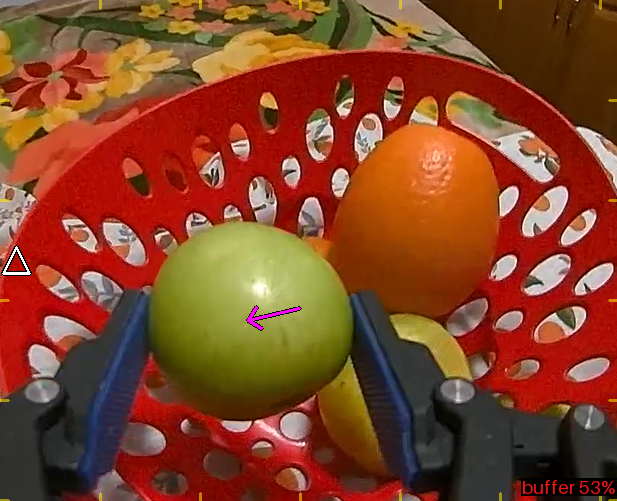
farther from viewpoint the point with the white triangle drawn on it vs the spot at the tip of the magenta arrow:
The point with the white triangle drawn on it
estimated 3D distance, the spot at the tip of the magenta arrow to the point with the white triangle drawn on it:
9 centimetres
